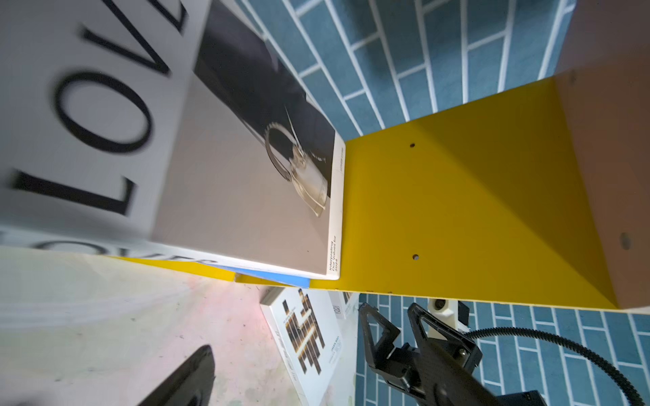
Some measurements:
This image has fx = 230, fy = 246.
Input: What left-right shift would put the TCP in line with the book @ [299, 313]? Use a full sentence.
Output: Taken left-right from the claw, the book @ [299, 313] is located 3.0 centimeters left.
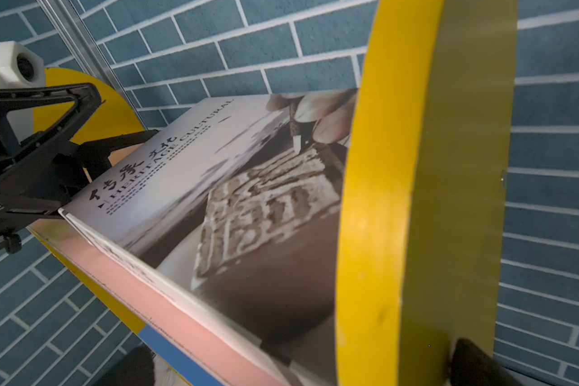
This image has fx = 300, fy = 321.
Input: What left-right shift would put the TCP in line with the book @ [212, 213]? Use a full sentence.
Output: Taken left-right from the claw, the book @ [212, 213] is located 4.4 centimeters left.
